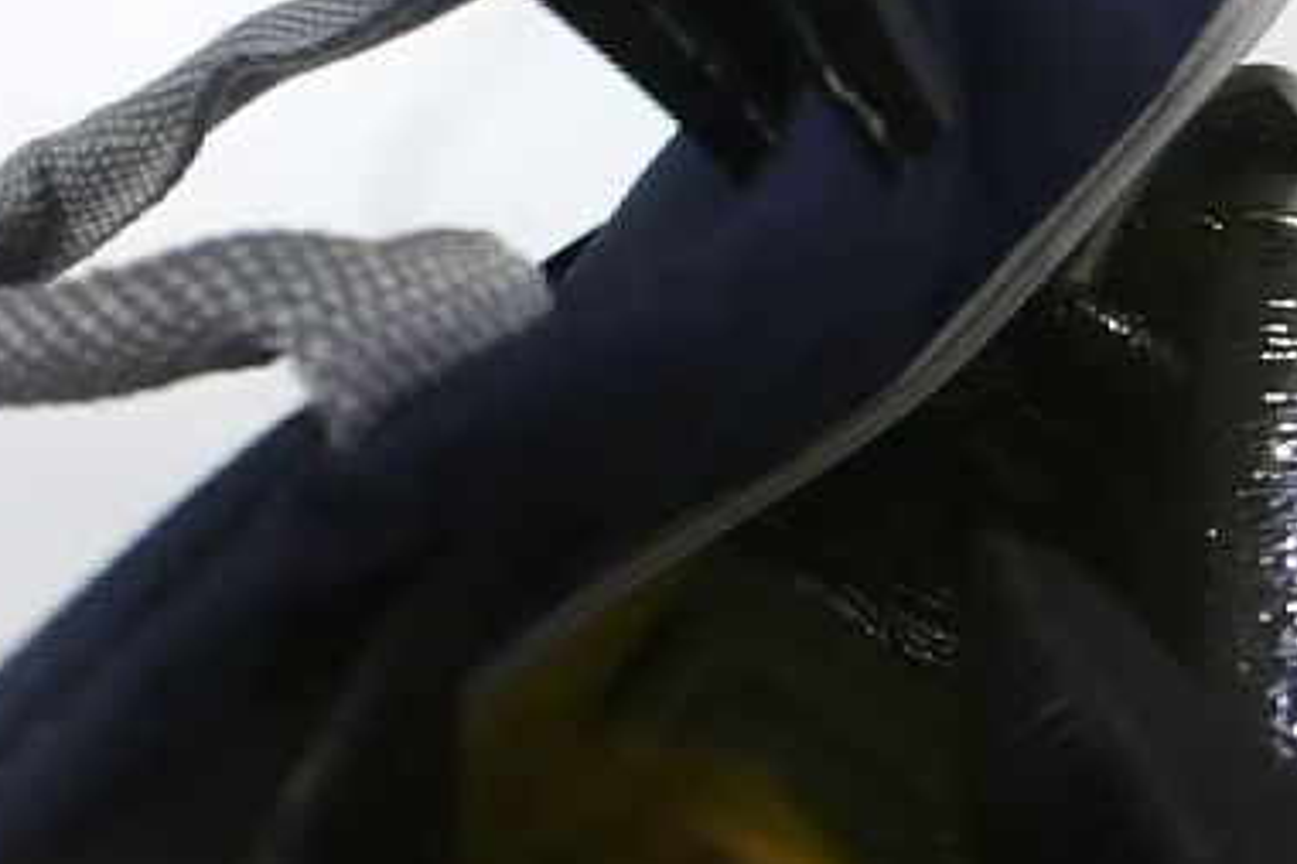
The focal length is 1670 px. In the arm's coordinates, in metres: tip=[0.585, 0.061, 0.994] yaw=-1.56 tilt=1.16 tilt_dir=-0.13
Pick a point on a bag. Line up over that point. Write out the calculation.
Bag: pixel (1110, 623)
Going straight down, the gripper lands: below the image
Gap right in the image ~ 0.018 m
Gap up in the image ~ -0.008 m (measured in the arm's xy plane; from this camera angle, the point appears above the landing spot)
Image right, in the arm's axes = (cos(yaw), sin(yaw)) = (cos(-1.56), sin(-1.56)) = (0.011, -1.000)
Image up, in the arm's axes = (-sin(yaw), cos(yaw)) = (1.000, 0.011)
Move = gap right * image right + gap up * image up = 0.018 * (0.011, -1.000) + (-0.008) * (1.000, 0.011) = (-0.008, -0.018) m
Target = tip + move = (0.585, 0.061) + (-0.008, -0.018) = (0.577, 0.043) m
Length of the move = sqrt((-0.008)**2 + (-0.018)**2) = 0.01970 m
Lined up before moving (within 0.02 m)? 0.01970 < 0.02, so yes
